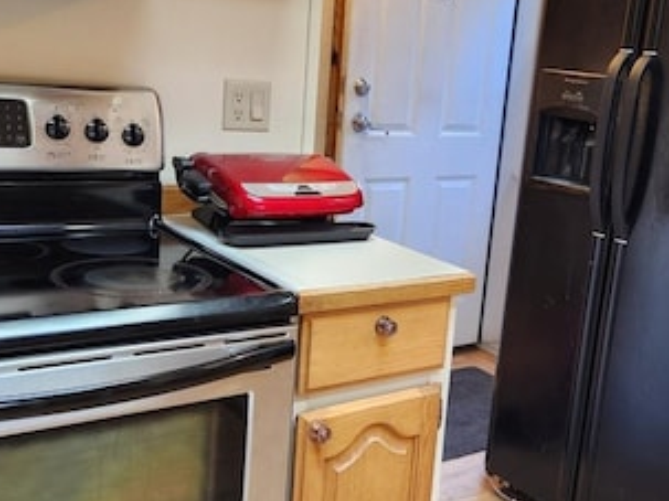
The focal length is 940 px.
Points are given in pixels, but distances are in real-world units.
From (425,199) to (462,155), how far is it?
247mm

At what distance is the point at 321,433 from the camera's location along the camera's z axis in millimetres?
1616

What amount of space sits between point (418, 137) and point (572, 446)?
1.53 meters

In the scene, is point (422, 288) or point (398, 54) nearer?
point (422, 288)

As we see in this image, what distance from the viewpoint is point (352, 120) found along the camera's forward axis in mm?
3443

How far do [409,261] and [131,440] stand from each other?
62 cm

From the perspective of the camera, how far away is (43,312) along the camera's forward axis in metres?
1.35

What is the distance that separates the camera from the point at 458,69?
366 centimetres

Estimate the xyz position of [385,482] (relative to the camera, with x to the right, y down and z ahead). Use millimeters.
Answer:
(95, 430, 1733)

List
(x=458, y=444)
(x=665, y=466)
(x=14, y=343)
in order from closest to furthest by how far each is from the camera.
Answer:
(x=14, y=343) → (x=665, y=466) → (x=458, y=444)

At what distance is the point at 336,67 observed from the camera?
3399 millimetres

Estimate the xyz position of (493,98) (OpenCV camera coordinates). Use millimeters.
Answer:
(649, -619, 3806)

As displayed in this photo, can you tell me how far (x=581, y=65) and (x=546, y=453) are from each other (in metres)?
1.06

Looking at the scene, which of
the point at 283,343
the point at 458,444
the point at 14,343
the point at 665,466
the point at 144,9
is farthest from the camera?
the point at 458,444

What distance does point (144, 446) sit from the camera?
57.5 inches

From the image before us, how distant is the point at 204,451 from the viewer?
152 centimetres

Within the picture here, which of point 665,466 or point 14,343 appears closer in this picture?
point 14,343

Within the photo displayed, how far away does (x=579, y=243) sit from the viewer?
2.41 meters

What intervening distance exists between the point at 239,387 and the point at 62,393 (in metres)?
0.29

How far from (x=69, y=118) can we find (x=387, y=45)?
6.22 ft

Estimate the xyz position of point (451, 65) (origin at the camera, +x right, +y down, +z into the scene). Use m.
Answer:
(0.46, -0.72, 3.64)

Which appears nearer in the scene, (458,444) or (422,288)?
(422,288)

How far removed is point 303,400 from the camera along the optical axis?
63.6 inches
